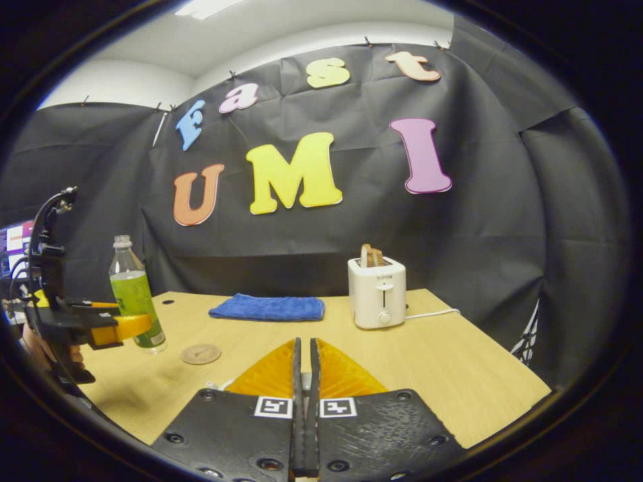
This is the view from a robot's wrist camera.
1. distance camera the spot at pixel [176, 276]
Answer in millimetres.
861 millimetres.
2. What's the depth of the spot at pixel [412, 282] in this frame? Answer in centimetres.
67.8 centimetres.
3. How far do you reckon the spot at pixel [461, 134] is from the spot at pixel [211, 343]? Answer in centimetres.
103.2 centimetres.
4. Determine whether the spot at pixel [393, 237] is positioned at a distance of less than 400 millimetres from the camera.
No.
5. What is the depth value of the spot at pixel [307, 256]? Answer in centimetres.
71.6 centimetres.
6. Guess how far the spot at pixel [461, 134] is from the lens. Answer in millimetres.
534 millimetres.
